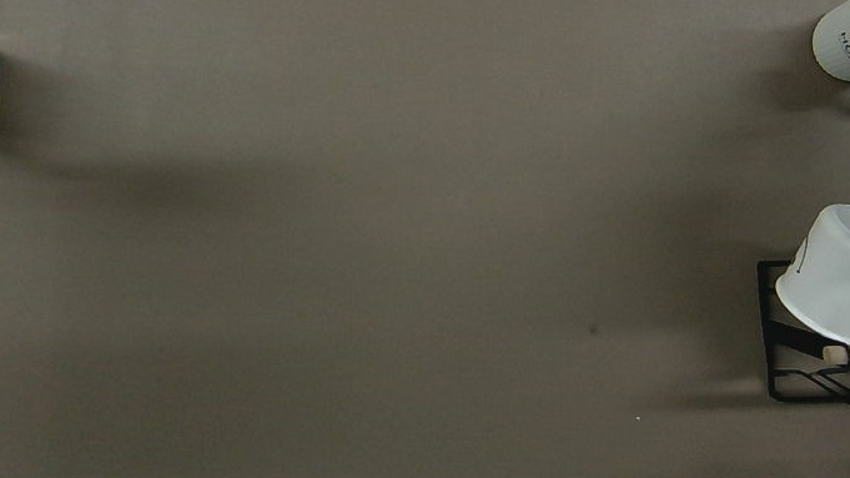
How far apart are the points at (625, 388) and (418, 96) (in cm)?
34.9
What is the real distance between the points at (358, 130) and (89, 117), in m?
0.268
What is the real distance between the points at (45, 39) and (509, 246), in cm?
50.9
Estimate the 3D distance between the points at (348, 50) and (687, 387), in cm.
46.8
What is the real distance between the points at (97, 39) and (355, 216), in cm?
31.6
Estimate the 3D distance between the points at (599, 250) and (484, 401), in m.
0.183
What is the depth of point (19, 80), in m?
0.853
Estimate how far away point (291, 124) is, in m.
0.854
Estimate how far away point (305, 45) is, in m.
0.867
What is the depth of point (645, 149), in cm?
85.1
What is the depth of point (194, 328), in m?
0.839
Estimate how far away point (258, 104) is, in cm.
85.5
